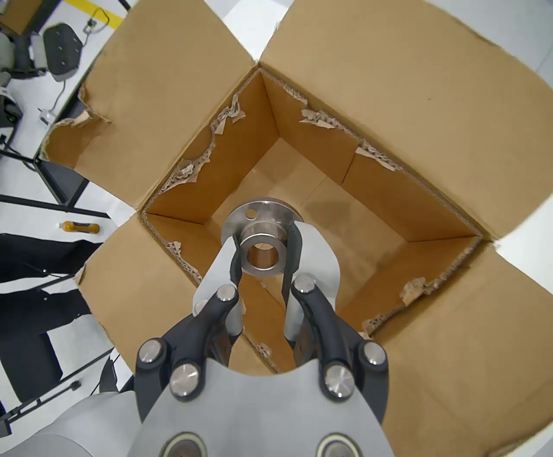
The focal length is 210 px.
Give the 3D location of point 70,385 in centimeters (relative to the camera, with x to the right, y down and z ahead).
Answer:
(-115.5, 88.8, 115.1)

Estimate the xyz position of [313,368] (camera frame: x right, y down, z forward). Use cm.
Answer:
(1.4, 4.1, 6.3)

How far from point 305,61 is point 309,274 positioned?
0.238m

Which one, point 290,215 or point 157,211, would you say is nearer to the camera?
point 290,215

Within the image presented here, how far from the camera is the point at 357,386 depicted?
0.065 m

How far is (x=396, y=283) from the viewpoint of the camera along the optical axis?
0.248m

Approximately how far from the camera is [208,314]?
0.079 metres

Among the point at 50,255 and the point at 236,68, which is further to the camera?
the point at 50,255

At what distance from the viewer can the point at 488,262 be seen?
0.171 meters

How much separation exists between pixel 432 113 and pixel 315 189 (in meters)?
0.208

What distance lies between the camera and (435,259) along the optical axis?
218mm

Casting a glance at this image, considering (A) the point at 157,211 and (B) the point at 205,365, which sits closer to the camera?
(B) the point at 205,365

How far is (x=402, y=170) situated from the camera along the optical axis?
0.643 feet

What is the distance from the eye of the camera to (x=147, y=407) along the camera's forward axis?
0.059m

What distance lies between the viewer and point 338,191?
1.180 ft

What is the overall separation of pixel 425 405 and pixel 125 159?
39.2 centimetres

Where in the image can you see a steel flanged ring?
(261, 224)

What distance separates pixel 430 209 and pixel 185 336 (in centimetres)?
25.0
